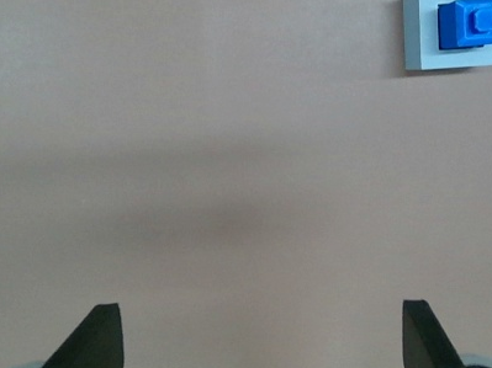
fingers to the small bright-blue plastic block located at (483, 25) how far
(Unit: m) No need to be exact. 0.40 metres
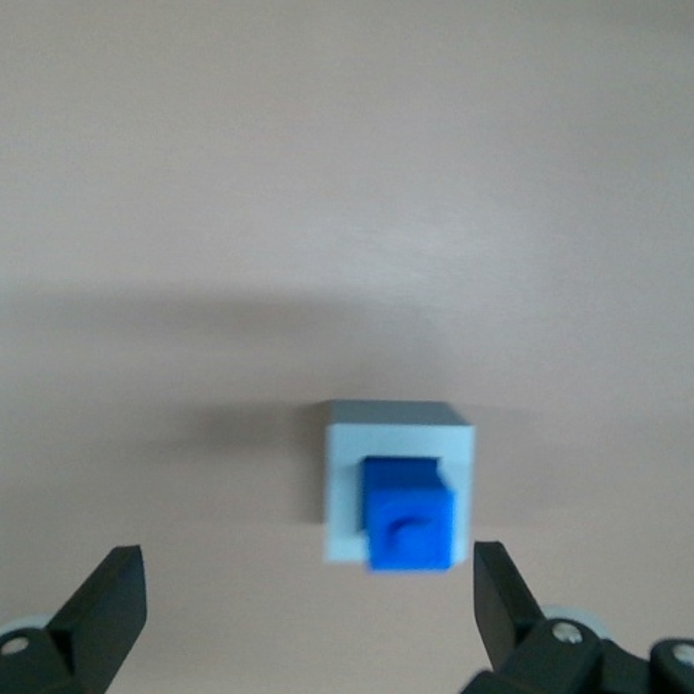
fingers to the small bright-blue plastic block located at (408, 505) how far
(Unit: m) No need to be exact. 0.15 metres
